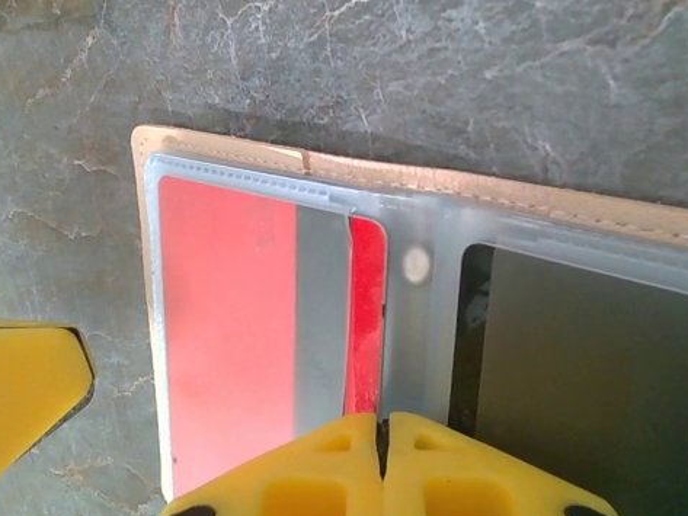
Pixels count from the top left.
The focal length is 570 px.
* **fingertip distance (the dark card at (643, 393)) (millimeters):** 42
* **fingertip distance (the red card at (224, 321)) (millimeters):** 50
